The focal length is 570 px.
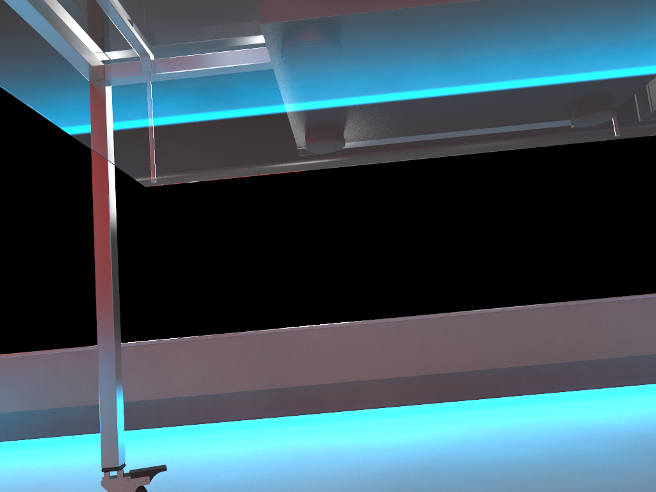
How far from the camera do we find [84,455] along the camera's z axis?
52.2 inches

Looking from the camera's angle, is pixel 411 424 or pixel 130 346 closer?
pixel 411 424

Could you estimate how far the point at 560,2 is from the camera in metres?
0.45

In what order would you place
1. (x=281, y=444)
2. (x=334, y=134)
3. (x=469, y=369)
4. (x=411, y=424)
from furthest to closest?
(x=469, y=369)
(x=411, y=424)
(x=281, y=444)
(x=334, y=134)

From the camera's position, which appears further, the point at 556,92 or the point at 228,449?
the point at 228,449

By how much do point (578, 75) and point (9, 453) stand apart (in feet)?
5.08

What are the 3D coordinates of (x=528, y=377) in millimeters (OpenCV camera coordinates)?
(582, 381, 1651)

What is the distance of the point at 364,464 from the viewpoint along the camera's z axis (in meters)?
0.99

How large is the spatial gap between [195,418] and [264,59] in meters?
1.39

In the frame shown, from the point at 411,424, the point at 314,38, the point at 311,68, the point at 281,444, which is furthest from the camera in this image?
the point at 411,424

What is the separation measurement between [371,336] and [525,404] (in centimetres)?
43

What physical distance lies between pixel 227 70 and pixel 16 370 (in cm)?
134

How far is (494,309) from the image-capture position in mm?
1485

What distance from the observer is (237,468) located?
105 centimetres

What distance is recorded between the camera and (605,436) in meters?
1.03

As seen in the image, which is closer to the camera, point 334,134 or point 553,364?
point 334,134

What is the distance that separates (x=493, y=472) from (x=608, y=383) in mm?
956

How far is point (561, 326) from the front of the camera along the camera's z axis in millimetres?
1472

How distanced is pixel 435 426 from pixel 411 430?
59mm

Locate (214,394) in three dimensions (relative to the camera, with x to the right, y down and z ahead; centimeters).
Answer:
(-34, 44, 168)

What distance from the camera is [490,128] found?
2.43ft

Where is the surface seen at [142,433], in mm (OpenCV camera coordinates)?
(-519, 525, 1591)

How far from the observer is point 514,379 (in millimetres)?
1651
